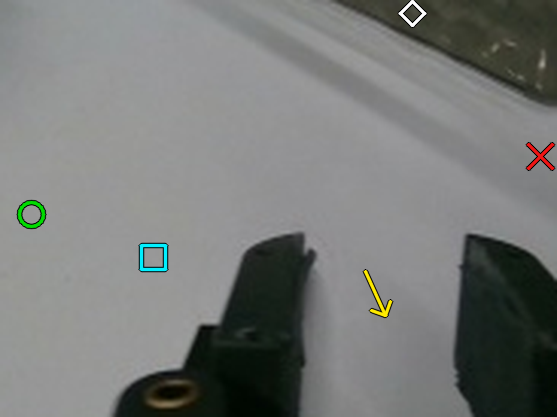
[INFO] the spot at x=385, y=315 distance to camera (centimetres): 16.2
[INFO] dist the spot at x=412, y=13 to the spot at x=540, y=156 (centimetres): 6.2
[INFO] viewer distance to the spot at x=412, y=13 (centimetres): 20.6
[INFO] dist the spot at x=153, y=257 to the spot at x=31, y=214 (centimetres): 5.1
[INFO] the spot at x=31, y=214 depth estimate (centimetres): 21.7
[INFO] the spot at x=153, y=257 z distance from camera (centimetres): 19.3
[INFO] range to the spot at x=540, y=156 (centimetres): 17.7
